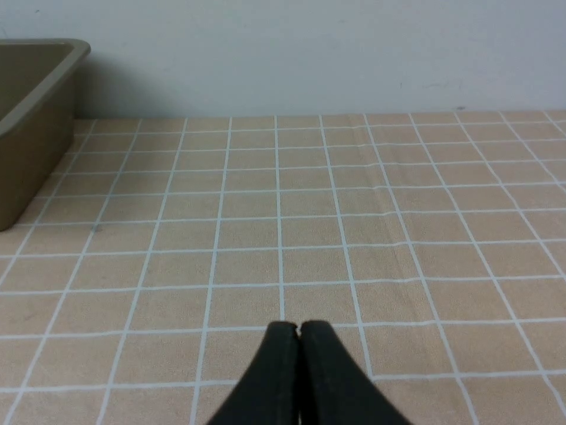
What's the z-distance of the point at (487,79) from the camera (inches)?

22.6 in

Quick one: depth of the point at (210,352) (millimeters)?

311 mm

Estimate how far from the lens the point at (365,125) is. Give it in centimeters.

55.9 cm

